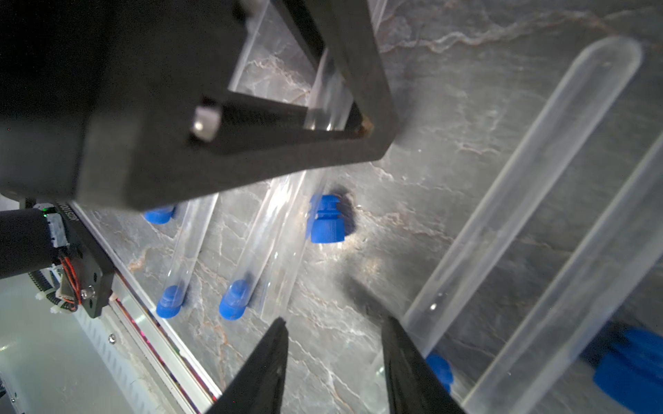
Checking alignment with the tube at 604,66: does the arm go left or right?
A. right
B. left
A
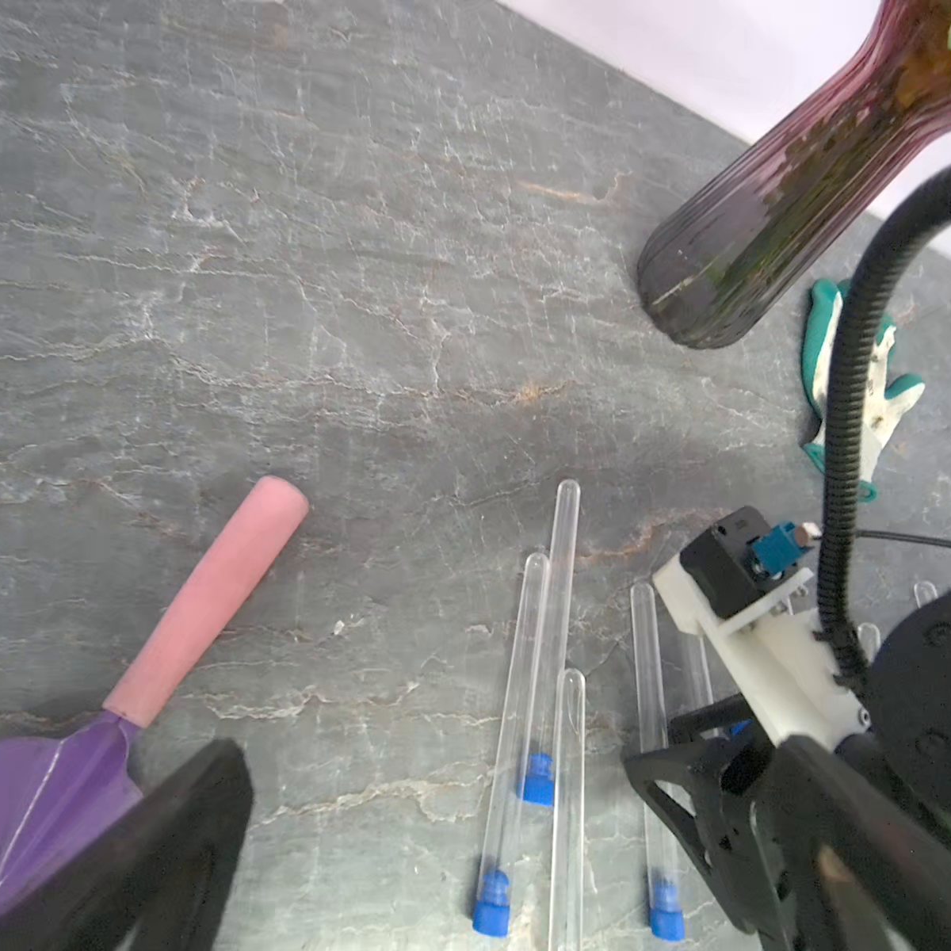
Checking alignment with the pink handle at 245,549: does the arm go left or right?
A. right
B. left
B
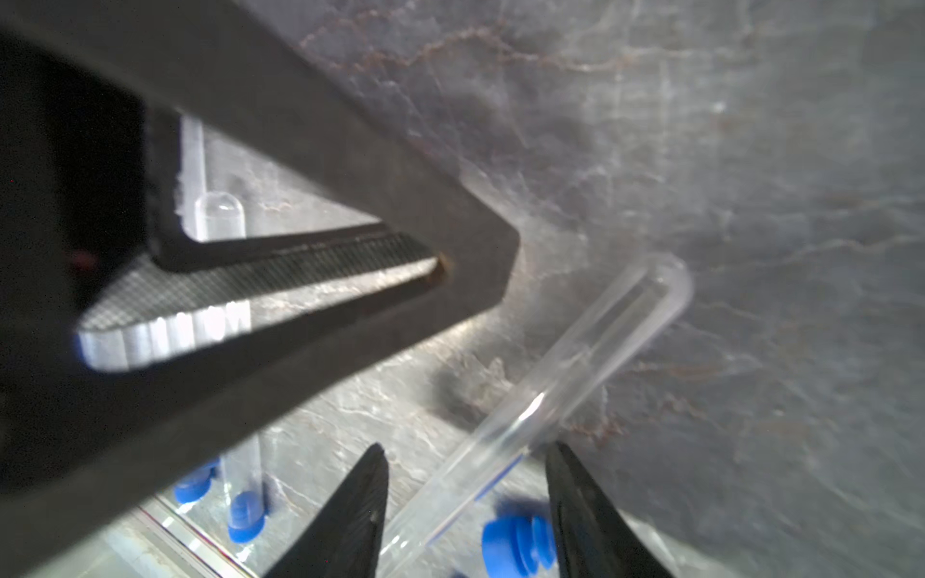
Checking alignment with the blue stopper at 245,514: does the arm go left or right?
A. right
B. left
B
